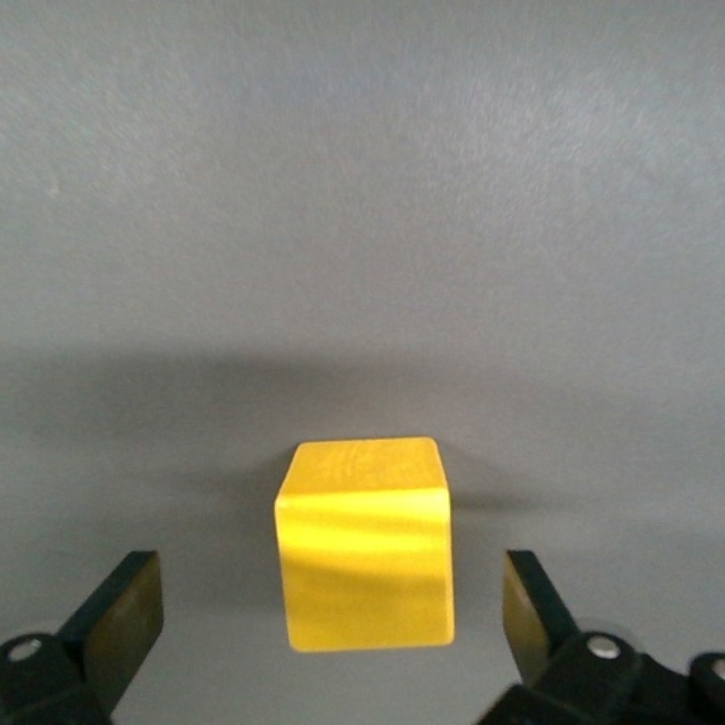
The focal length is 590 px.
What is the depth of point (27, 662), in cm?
10.2
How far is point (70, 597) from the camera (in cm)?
22.9
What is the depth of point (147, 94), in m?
0.197
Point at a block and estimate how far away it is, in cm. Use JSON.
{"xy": [363, 505], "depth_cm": 16.2}
